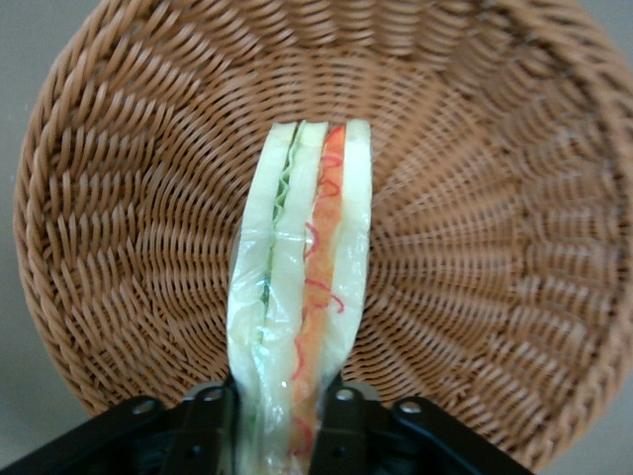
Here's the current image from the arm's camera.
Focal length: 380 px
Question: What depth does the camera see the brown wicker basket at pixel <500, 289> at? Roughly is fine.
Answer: Approximately 212 mm.

